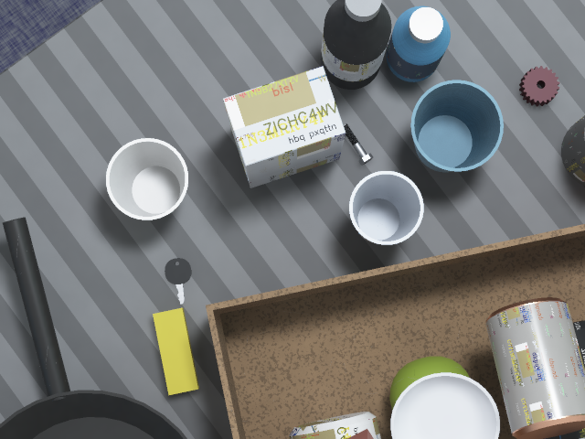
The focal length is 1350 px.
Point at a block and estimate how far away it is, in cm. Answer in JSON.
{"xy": [175, 351], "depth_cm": 128.7}
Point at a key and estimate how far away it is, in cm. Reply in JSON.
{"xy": [178, 274], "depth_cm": 130.8}
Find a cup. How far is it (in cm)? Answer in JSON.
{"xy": [386, 208], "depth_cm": 131.4}
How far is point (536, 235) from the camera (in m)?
1.195
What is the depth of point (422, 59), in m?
1.237
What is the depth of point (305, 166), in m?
1.296
